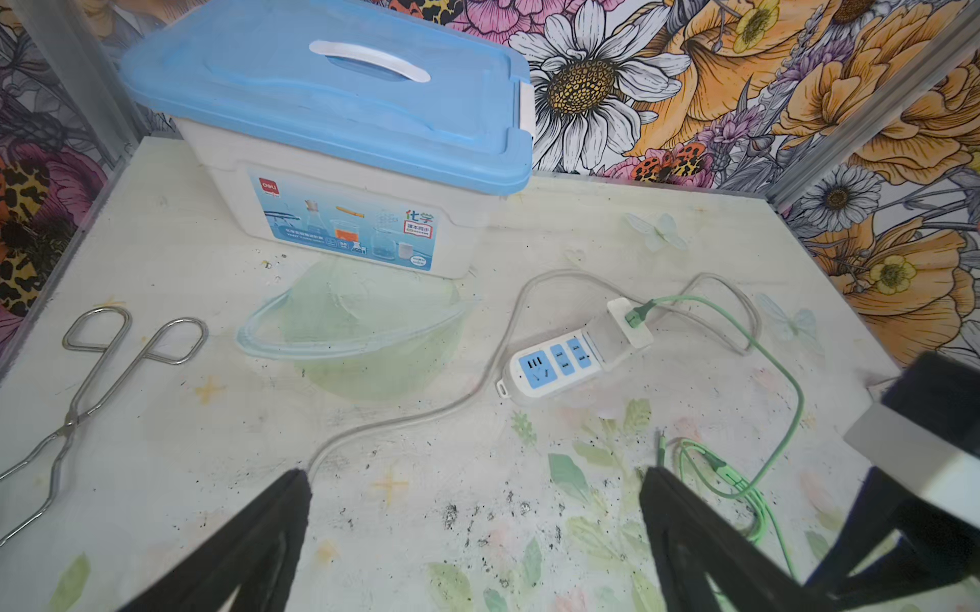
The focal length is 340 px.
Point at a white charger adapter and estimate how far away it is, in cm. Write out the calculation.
Position in the image: (546, 368)
Edges: (499, 395), (629, 325)
Size in the image = √((629 - 499)² + (395 - 325)²) = 148 px
Physical size ≈ 15.3 cm
Distance from the camera = focal length × physical size / size in the image = 340 × 15.3 / 148 = 35.1 cm
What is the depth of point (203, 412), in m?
0.305
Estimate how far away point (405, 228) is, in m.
0.367
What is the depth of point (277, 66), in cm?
30.5
